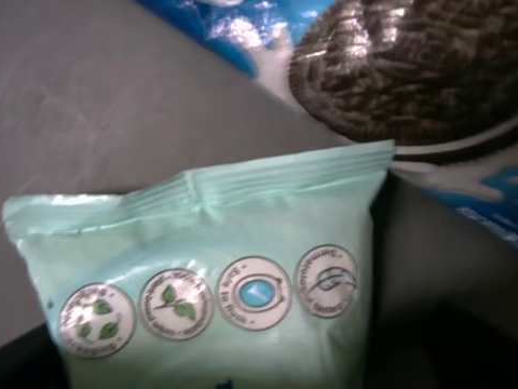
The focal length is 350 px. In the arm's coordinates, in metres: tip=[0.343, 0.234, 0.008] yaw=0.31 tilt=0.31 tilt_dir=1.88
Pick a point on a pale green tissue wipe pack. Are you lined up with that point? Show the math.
Pale green tissue wipe pack: at (202, 273)
Spot straight below the gripper: (264, 319)
Gap right in the picture ≈ -0.012 m
Gap up in the picture ≈ 0.023 m
Picture right, in the arm's axes = (cos(yaw), sin(yaw)) = (cos(0.31), sin(0.31)) = (0.952, 0.305)
Picture up, in the arm's axes = (-sin(yaw), cos(yaw)) = (-0.305, 0.952)
Move = gap right * picture right + gap up * picture up = -0.012 * (0.952, 0.305) + 0.023 * (-0.305, 0.952) = (-0.018, 0.018) m
Goal = tip + move = (0.343, 0.234) + (-0.018, 0.018) = (0.325, 0.252) m
Distance to move = sqrt((-0.018)^2 + 0.018^2) = 0.025 m
Lined up (within 0.02 m)? 0.025 >= 0.02, so no
